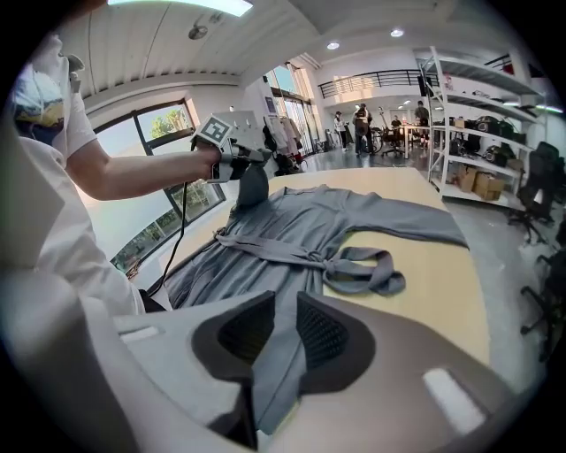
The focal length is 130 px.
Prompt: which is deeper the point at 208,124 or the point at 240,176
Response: the point at 240,176

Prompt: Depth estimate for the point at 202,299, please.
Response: 0.239 m

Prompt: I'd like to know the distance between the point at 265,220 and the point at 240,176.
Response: 0.169 m

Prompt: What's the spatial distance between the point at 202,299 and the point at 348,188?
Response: 0.608 m

